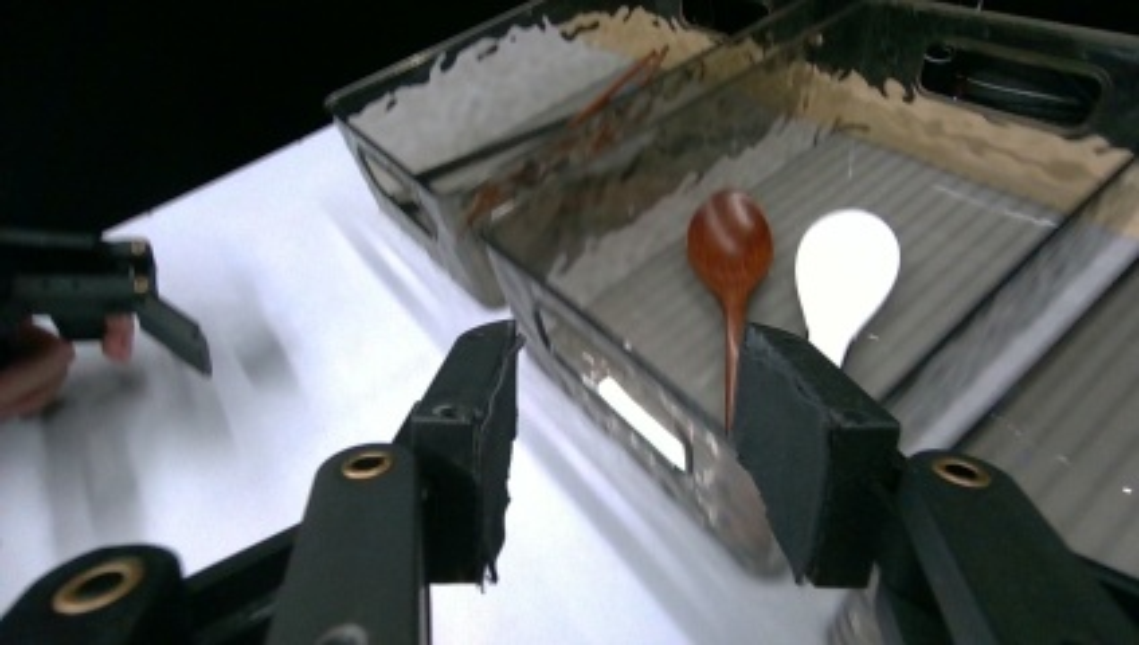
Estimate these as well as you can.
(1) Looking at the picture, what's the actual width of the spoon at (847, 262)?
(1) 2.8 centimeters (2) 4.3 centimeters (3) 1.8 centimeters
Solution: 2
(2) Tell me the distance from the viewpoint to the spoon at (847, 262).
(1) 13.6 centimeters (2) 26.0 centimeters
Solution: 2
